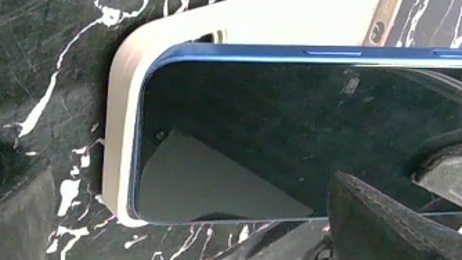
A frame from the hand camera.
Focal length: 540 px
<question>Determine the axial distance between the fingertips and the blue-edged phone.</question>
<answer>2.0 cm</answer>
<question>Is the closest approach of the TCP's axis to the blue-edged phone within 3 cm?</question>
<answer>yep</answer>
